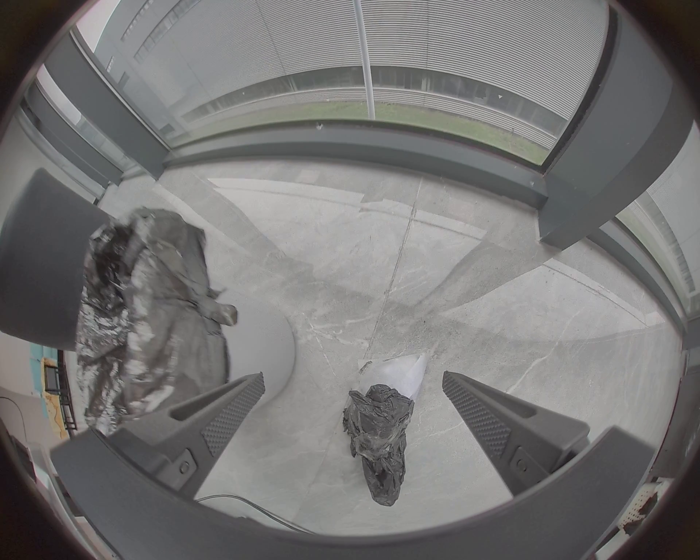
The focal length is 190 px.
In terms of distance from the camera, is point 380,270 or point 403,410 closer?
point 403,410

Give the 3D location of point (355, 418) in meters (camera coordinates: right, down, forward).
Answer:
(0.008, 0.164, 0.197)

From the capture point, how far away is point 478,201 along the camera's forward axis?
305 mm

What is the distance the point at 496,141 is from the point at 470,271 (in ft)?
0.918

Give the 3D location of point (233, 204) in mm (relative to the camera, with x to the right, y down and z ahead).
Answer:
(-286, -190, 405)

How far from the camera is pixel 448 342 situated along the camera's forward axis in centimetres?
25.2

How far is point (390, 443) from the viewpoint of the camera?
17.2cm

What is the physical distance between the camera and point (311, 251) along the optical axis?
33.1cm

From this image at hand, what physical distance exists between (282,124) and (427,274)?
51.9cm

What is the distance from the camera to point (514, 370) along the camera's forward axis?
0.719 ft

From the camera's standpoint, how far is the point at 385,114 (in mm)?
314

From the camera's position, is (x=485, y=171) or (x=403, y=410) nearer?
(x=403, y=410)

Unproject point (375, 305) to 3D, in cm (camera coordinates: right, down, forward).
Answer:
(4.1, 3.7, 28.6)

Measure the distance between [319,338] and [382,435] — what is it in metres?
0.163

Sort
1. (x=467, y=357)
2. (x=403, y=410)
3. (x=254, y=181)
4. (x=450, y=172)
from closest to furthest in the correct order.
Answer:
(x=403, y=410) < (x=467, y=357) < (x=450, y=172) < (x=254, y=181)

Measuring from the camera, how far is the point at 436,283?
0.279 metres

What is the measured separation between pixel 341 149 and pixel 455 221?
0.280 meters

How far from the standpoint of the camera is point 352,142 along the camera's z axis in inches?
13.34

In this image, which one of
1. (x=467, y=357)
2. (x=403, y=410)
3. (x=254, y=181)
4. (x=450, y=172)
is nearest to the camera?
(x=403, y=410)

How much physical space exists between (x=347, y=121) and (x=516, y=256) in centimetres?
44.8

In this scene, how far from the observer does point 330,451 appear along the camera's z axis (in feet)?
0.764

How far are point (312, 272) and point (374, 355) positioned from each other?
166 mm
